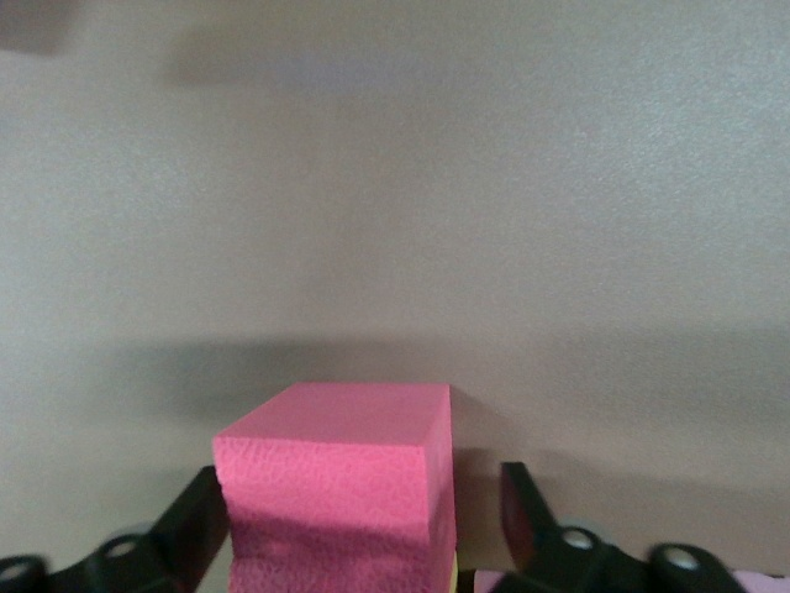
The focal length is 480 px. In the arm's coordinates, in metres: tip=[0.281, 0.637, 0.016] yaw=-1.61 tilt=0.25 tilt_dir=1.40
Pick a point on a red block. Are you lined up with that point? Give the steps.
Red block: pixel (336, 477)
Spot straight below the gripper: (366, 472)
Gap right in the picture: about 0.006 m (as if seen from straight overhead; perspective puts the point's pixel left of the landing spot)
Gap up in the picture: about 0.019 m
Picture right, in the arm's axes = (cos(yaw), sin(yaw)) = (cos(-1.61), sin(-1.61)) = (-0.039, -0.999)
Picture up, in the arm's axes = (-sin(yaw), cos(yaw)) = (0.999, -0.039)
Move = gap right * picture right + gap up * picture up = 0.006 * (-0.039, -0.999) + 0.019 * (0.999, -0.039) = (0.019, -0.007) m
Goal = tip + move = (0.281, 0.637) + (0.019, -0.007) = (0.300, 0.630) m
Distance to move = sqrt(0.019^2 + (-0.007)^2) = 0.02025 m
Lined up (within 0.02 m)? 0.02025 >= 0.02, so no
